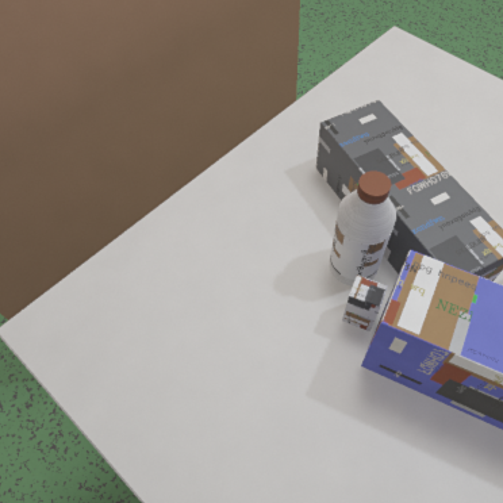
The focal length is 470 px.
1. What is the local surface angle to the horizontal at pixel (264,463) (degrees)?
~0°.
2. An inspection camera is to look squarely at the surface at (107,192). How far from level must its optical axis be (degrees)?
~0°.
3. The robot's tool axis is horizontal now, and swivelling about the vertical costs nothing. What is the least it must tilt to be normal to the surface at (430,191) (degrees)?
~90°.
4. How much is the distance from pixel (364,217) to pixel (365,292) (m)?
~0.078 m.
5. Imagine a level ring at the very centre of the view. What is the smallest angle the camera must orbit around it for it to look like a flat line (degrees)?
~58°.
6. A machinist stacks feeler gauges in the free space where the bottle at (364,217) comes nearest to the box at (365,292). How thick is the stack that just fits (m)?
~0.021 m.
